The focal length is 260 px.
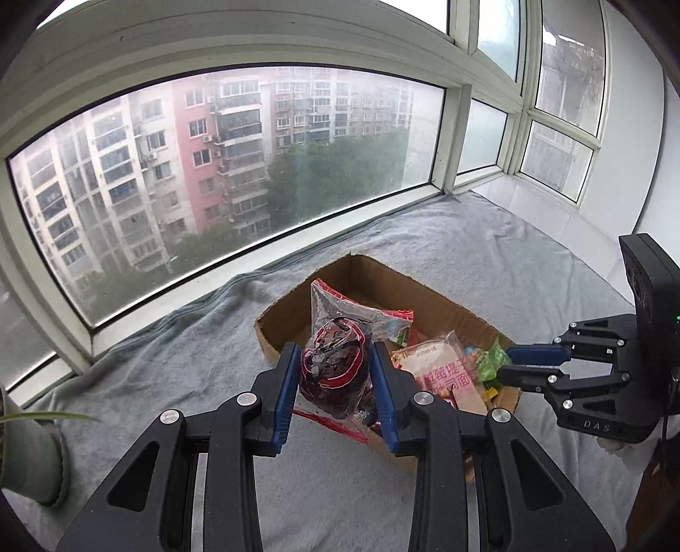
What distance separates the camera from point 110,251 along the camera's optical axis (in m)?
0.24

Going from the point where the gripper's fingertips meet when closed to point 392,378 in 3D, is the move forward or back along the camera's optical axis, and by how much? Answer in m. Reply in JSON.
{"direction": "back", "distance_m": 0.045}

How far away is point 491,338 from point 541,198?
1.01 metres

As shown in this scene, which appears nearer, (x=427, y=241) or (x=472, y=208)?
(x=427, y=241)

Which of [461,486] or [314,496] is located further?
[314,496]

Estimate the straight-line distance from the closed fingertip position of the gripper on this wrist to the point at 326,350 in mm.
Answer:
28

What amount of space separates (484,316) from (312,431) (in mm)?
286

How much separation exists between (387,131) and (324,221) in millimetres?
231

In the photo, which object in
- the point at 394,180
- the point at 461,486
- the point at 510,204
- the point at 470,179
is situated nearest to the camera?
the point at 461,486

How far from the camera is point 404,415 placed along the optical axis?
69 millimetres

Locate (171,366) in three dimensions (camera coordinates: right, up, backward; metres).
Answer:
(-0.201, -0.102, -0.264)

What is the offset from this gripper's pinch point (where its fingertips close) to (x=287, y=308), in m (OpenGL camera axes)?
(-0.052, 0.007, -0.153)

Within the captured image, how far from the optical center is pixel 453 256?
448mm

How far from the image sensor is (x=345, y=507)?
0.17 m

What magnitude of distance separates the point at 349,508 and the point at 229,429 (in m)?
0.20

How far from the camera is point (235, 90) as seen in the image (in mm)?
244

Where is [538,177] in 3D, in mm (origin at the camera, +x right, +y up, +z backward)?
(1011, 526, -935)

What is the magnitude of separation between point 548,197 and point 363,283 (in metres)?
1.13

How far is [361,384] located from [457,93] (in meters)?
0.69

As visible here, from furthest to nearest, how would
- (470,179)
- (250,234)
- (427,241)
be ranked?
1. (470,179)
2. (427,241)
3. (250,234)

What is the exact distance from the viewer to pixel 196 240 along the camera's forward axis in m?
0.33

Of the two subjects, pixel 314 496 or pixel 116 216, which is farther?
pixel 116 216

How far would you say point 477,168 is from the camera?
859 millimetres

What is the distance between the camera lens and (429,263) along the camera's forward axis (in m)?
0.43

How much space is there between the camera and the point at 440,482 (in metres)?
0.04

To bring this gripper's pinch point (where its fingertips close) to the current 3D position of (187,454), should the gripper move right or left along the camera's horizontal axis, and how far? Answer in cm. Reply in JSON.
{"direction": "left", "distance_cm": 4.4}

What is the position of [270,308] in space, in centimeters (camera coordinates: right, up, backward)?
(-6.6, -2.6, -26.2)
